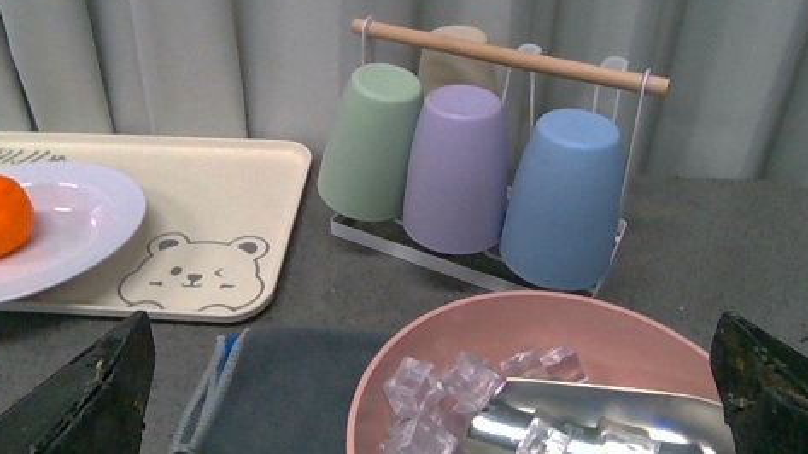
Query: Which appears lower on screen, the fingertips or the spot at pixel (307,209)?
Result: The fingertips are lower in the picture.
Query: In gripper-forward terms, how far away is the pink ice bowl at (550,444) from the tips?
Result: 136 millimeters or so.
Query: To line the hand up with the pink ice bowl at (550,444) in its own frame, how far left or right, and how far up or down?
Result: It's 79 millimeters right and 198 millimeters down.
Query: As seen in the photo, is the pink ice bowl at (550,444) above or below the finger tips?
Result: In the photo, the pink ice bowl at (550,444) is below the finger tips.
